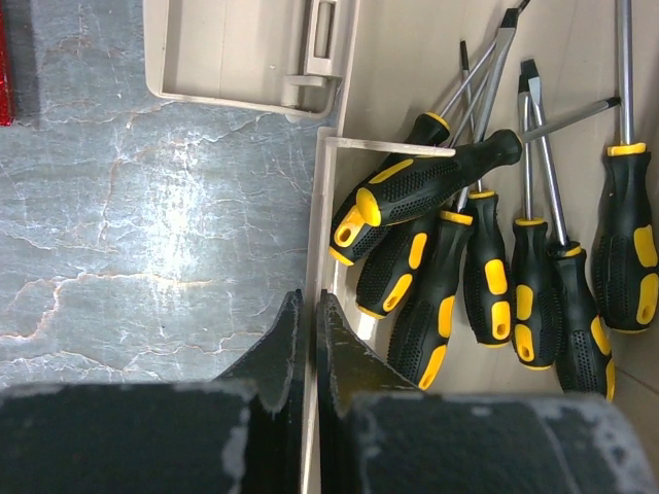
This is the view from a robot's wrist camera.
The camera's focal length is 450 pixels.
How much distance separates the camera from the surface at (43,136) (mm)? Approximately 213 millimetres.
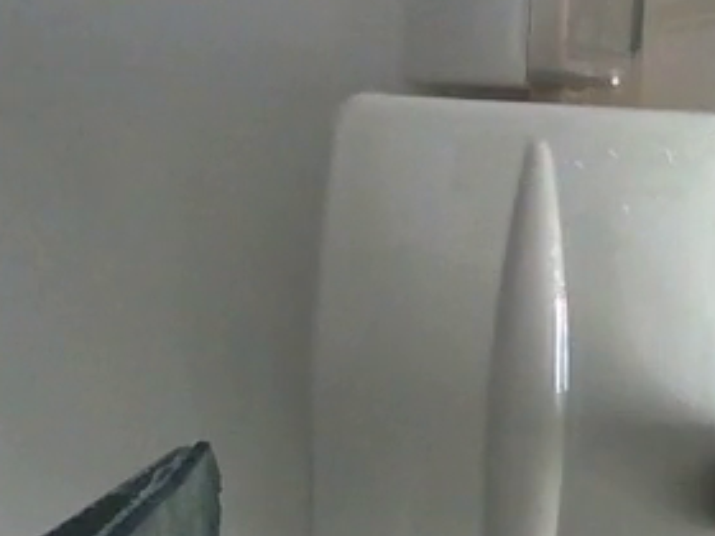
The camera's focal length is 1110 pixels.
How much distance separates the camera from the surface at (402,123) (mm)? Approximately 144 millimetres.
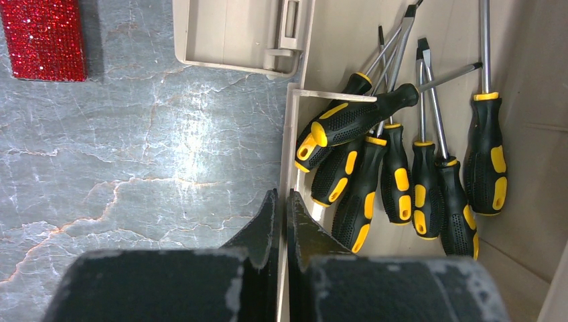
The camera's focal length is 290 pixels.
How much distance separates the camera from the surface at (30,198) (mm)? Approximately 229 millimetres.
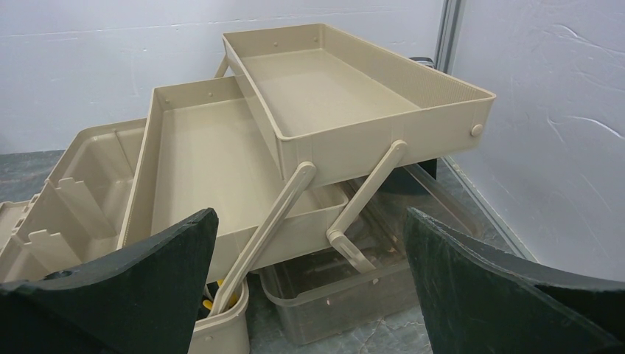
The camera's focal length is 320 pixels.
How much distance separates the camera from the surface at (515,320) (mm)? Approximately 67 millimetres.
